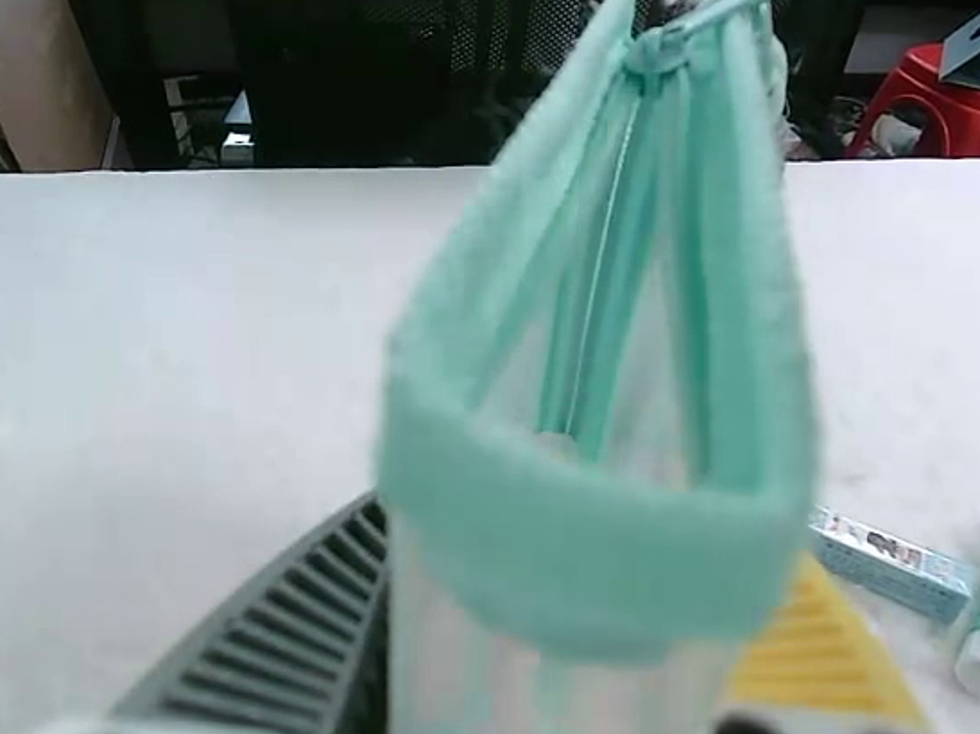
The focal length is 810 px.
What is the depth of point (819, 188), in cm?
49.6
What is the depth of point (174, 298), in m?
0.38
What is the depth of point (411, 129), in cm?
64.2
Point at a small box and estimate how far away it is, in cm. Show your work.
Pixel: (887, 559)
Edge pixels: (877, 593), (898, 537)
Span in pixels = √((898 - 877)² + (593 - 537)²) = 60 px
Physical span ≈ 2.0 cm
Depth = focal length · physical span / span in pixels = 810 · 2.0 / 60 = 27.0 cm
